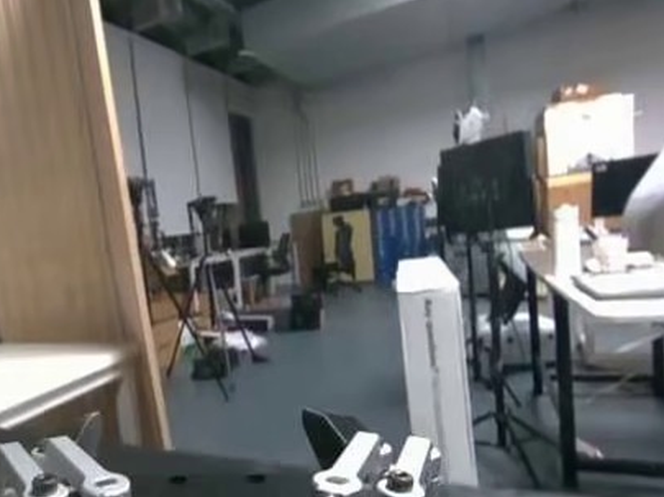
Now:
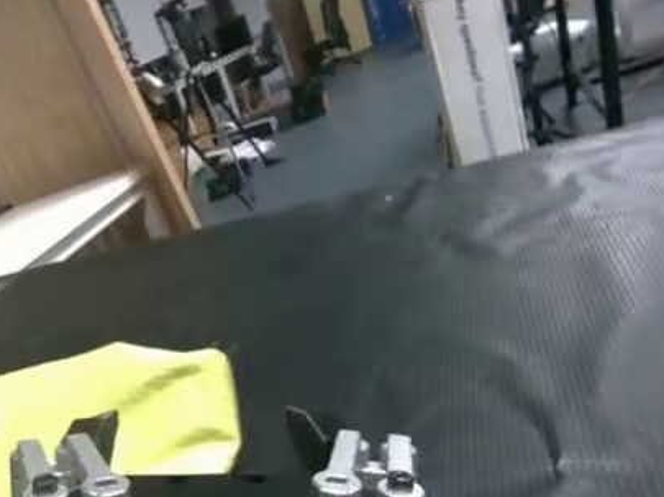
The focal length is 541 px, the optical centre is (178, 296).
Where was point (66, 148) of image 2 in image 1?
[69, 305]
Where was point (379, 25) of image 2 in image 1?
[383, 264]
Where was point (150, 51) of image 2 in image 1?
[176, 228]
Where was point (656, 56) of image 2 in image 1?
[613, 373]
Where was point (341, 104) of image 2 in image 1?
[335, 324]
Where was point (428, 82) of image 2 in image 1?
hidden
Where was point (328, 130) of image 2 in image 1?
[316, 345]
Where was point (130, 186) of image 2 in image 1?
[111, 363]
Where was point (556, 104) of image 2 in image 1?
[523, 387]
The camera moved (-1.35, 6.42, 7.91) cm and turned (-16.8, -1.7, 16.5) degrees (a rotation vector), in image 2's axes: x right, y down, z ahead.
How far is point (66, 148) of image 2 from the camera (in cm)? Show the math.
In image 1: (69, 305)
Lens distortion: small
Corrected for the turn = (69, 305) rotated by (16.8, 1.7, -16.5) degrees = (66, 175)
Disparity in y = 175 − 148 = 27 px
Pixels from centre = 175 − 296 = -121 px
Depth = (focal length × move down − pixels from centre × move ahead) ÷ disparity = (541 × 6.42 − (-121) × 7.91) ÷ 27 = (3473.22 − (-957.11)) ÷ 27 = 4430.33 ÷ 27 = 164.1 cm
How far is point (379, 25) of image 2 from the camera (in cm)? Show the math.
In image 1: (383, 264)
Lens distortion: small
Corrected for the turn = (383, 264) rotated by (16.8, 1.7, -16.5) degrees = (376, 31)
Disparity in y = 31 − 25 = 6 px, too small to triangulate
Depth ≈ 649.3 cm
